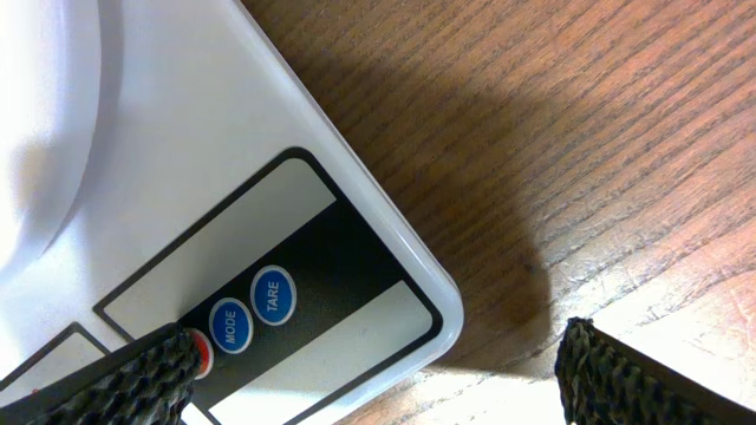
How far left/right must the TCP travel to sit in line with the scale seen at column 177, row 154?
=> left: 43 millimetres
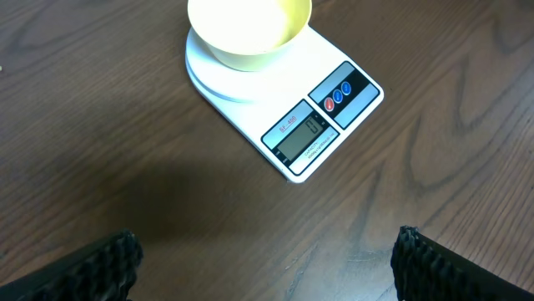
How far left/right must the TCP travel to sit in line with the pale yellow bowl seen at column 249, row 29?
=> left: 21 millimetres
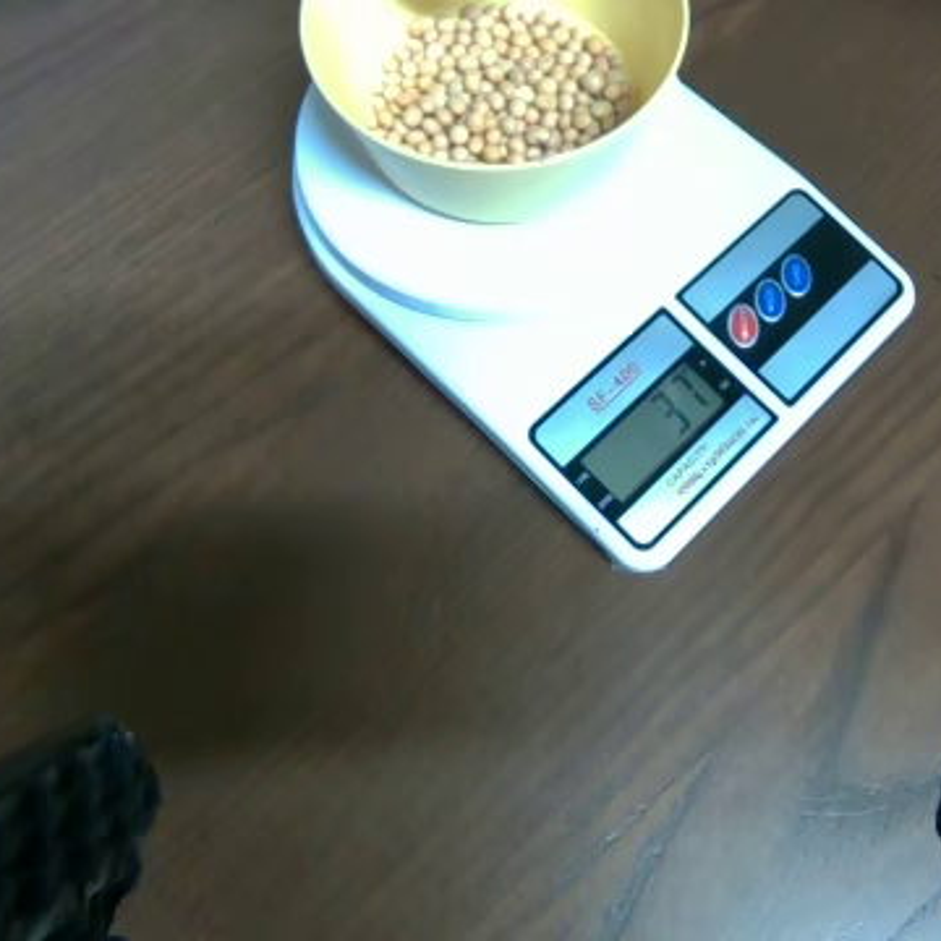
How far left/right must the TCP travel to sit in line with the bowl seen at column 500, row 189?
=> left: 16 millimetres
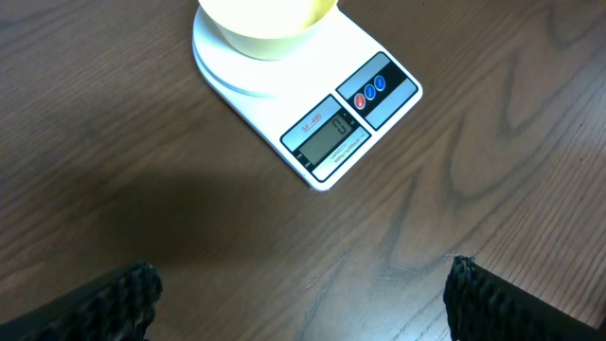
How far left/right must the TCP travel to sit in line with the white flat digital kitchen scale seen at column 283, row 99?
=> left: 19 millimetres
